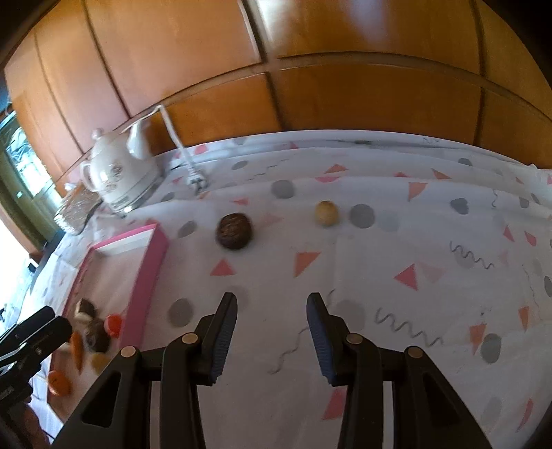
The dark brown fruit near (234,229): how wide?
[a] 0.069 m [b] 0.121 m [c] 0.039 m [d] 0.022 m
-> c
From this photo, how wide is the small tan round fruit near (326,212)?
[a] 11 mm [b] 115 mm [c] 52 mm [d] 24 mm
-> d
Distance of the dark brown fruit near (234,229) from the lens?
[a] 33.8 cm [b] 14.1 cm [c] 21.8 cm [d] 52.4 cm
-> c
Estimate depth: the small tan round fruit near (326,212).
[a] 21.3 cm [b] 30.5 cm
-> a
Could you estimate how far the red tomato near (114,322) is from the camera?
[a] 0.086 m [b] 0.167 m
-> b
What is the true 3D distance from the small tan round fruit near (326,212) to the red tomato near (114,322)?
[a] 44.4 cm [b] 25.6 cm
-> b
